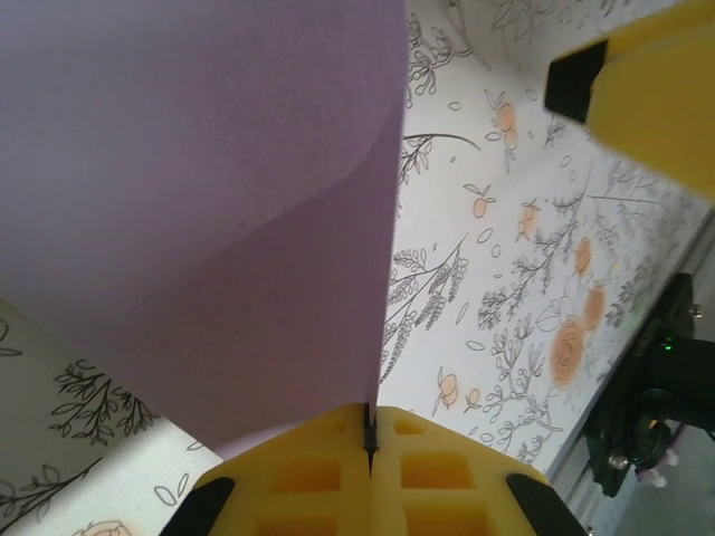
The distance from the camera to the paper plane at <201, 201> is 10.2 centimetres.
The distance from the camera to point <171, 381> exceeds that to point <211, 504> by 4.6 centimetres.
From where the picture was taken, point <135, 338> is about 9.8 centimetres away.
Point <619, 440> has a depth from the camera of 29.3 centimetres.
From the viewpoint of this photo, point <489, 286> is 19.0 centimetres away.
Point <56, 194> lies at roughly 8.5 centimetres from the camera.
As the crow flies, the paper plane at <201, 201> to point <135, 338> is 3.5 centimetres.
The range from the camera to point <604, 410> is 27.8 centimetres.
